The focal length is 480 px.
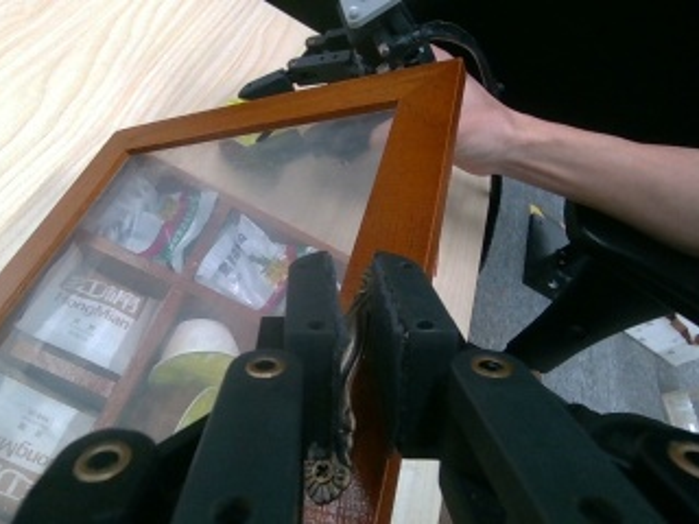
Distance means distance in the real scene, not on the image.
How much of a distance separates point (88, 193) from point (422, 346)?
23.1 centimetres

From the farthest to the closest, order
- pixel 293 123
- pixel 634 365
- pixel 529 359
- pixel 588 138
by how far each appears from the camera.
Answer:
pixel 634 365 > pixel 529 359 > pixel 588 138 > pixel 293 123

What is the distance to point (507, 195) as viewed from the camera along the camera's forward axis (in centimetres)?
165.1

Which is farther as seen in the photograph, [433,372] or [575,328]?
[575,328]

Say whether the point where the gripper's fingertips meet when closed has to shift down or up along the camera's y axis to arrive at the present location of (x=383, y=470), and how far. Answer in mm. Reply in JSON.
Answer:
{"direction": "down", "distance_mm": 32}

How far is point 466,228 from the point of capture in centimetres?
44.5

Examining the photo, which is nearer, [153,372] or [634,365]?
[153,372]

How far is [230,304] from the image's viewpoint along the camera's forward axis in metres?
0.18

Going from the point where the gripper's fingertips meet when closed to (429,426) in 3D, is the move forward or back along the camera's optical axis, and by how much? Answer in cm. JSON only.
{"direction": "back", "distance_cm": 3.0}

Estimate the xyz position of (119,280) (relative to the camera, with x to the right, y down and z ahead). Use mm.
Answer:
(-104, 8, 204)

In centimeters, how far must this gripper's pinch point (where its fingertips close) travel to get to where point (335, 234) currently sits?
6.1

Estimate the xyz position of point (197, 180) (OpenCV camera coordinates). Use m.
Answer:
(-0.074, -0.040, 0.226)

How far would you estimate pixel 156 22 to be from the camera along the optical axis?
0.40m

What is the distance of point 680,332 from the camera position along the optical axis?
57.38 inches

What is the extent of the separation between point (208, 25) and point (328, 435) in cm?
44.2

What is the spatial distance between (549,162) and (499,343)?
99.9 centimetres

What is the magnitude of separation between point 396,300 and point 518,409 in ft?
0.10

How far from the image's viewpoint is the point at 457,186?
0.47 meters

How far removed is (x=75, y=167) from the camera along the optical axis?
11.88 inches

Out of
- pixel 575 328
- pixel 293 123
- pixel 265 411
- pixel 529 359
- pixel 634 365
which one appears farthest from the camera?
pixel 634 365

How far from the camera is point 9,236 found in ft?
0.86

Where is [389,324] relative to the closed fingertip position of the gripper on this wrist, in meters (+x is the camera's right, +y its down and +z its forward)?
(0.008, 0.003, -0.029)

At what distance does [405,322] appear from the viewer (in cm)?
8.1

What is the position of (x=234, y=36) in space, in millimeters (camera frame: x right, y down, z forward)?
(-108, -212, 435)

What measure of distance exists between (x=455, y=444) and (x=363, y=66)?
11.58 inches

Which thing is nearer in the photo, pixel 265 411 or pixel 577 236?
pixel 265 411

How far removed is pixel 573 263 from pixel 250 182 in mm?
1504
